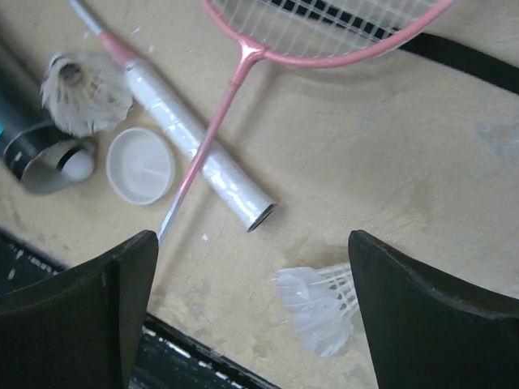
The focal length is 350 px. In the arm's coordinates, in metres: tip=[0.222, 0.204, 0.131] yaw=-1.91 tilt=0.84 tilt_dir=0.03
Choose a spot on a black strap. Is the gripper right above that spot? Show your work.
Black strap: at (435, 48)
Spot straight below the gripper: (316, 201)
Gap right in the picture ≈ 0.074 m
Gap up in the picture ≈ 0.099 m
Picture right, in the arm's axes = (cos(yaw), sin(yaw)) = (cos(-1.91), sin(-1.91)) = (-0.333, -0.943)
Picture up, in the arm's axes = (-sin(yaw), cos(yaw)) = (0.943, -0.333)
Move = gap right × picture right + gap up × picture up = 0.074 × (-0.333, -0.943) + 0.099 × (0.943, -0.333) = (0.069, -0.103) m
Target = tip + move = (0.222, 0.204) + (0.069, -0.103) = (0.291, 0.101) m
Distance to move = √(0.069² + (-0.103)²) = 0.124 m
Lined up (within 0.02 m)? 0.124 ≥ 0.02, so no
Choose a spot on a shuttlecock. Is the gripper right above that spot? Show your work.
Shuttlecock: at (86, 93)
Spot straight below the gripper: (316, 201)
Gap right in the picture ≈ -0.204 m
Gap up in the picture ≈ 0.089 m
Picture right, in the arm's axes = (cos(yaw), sin(yaw)) = (cos(-1.91), sin(-1.91)) = (-0.333, -0.943)
Picture up, in the arm's axes = (-sin(yaw), cos(yaw)) = (0.943, -0.333)
Move = gap right × picture right + gap up × picture up = -0.204 × (-0.333, -0.943) + 0.089 × (0.943, -0.333) = (0.152, 0.163) m
Target = tip + move = (0.222, 0.204) + (0.152, 0.163) = (0.374, 0.367) m
Distance to move = √(0.152² + 0.163²) = 0.223 m
Lined up (within 0.02 m)? 0.223 ≥ 0.02, so no
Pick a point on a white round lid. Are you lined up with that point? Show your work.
White round lid: at (141, 165)
Spot straight below the gripper: (316, 201)
Gap right in the picture ≈ -0.153 m
Gap up in the picture ≈ 0.025 m
Picture right, in the arm's axes = (cos(yaw), sin(yaw)) = (cos(-1.91), sin(-1.91)) = (-0.333, -0.943)
Picture up, in the arm's axes = (-sin(yaw), cos(yaw)) = (0.943, -0.333)
Move = gap right × picture right + gap up × picture up = -0.153 × (-0.333, -0.943) + 0.025 × (0.943, -0.333) = (0.075, 0.136) m
Target = tip + move = (0.222, 0.204) + (0.075, 0.136) = (0.297, 0.340) m
Distance to move = √(0.075² + 0.136²) = 0.155 m
Lined up (within 0.02 m)? 0.155 ≥ 0.02, so no
